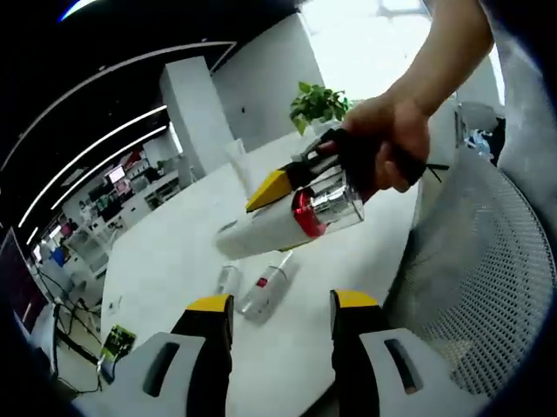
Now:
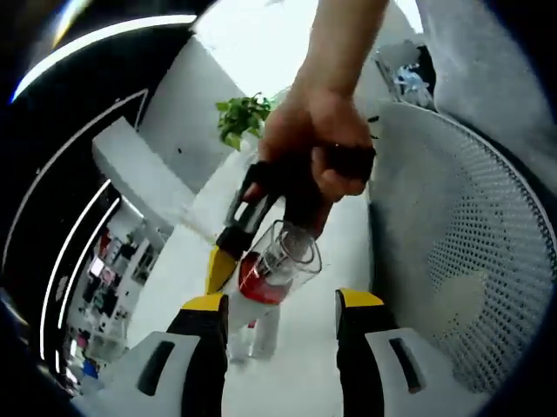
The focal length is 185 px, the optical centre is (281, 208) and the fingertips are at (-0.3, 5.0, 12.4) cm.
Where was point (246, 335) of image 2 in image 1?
[250, 290]
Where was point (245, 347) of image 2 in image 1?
[243, 302]
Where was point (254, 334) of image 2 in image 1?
[259, 293]
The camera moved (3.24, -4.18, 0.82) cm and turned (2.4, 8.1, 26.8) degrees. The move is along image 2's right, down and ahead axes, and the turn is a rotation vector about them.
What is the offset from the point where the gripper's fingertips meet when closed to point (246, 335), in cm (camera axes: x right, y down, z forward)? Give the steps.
Match in image 1: (250, 290)
Lens distortion: too large to triangulate
Depth by eye ≈ 20.7 cm
Right of the camera ≈ -4.8 cm
Down from the camera ≈ 17.4 cm
Offset = (right, down, depth) - fingertips = (-4.8, 17.4, 20.7) - (-0.3, 5.0, 12.4) = (-4.5, 12.4, 8.3) cm
If I closed now, would that point be between the fingertips? no
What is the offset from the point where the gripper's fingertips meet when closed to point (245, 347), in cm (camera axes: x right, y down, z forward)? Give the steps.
Match in image 1: (243, 302)
Lens distortion: too large to triangulate
Depth by eye ≈ 19.5 cm
Right of the camera ≈ -4.9 cm
Down from the camera ≈ 18.7 cm
Offset = (right, down, depth) - fingertips = (-4.9, 18.7, 19.5) - (-0.3, 5.0, 12.4) = (-4.6, 13.7, 7.1) cm
If I closed now, would that point be between the fingertips? no
